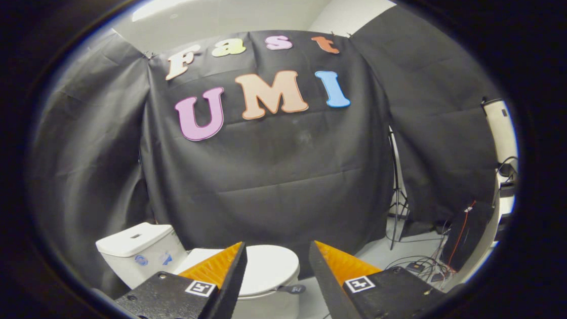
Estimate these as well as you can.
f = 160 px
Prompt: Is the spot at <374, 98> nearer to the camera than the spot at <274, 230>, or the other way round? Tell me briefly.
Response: The spot at <274, 230> is nearer the lens.

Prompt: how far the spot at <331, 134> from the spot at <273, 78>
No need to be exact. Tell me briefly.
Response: The distance is about 50 cm.

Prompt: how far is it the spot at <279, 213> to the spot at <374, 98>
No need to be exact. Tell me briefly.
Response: It comes to 101 cm.

